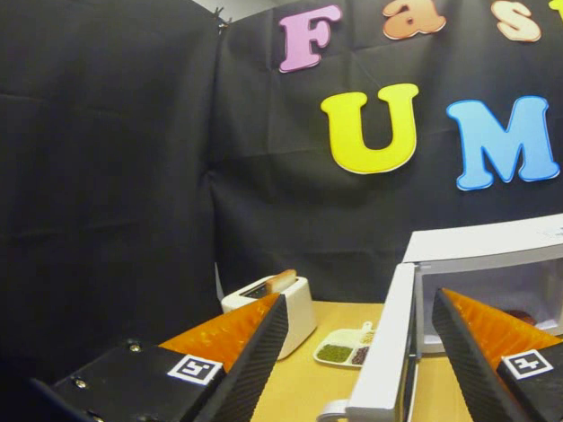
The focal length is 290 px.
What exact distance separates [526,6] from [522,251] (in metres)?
1.080

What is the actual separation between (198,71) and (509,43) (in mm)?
1114

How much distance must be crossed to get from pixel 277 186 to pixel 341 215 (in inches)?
9.27

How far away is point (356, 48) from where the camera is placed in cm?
85.0

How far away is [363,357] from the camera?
1.577 feet

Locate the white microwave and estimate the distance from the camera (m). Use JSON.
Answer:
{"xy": [541, 241], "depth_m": 0.324}

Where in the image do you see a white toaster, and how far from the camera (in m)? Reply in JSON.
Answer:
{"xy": [298, 314], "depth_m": 0.586}

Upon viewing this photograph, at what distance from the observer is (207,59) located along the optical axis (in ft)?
3.219

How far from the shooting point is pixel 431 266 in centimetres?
37.8

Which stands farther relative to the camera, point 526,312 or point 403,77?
point 403,77

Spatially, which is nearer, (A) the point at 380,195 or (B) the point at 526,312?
(B) the point at 526,312

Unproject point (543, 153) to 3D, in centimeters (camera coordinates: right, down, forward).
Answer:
(75.1, -17.9, 58.7)

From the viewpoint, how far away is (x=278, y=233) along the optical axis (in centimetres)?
94.9

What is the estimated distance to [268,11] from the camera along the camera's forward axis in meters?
0.997

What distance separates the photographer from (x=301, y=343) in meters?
0.593

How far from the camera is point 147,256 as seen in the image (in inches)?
31.32

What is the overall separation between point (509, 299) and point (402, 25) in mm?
1035

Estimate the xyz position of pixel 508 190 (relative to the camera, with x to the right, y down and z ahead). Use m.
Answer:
(0.638, -0.051, 0.653)
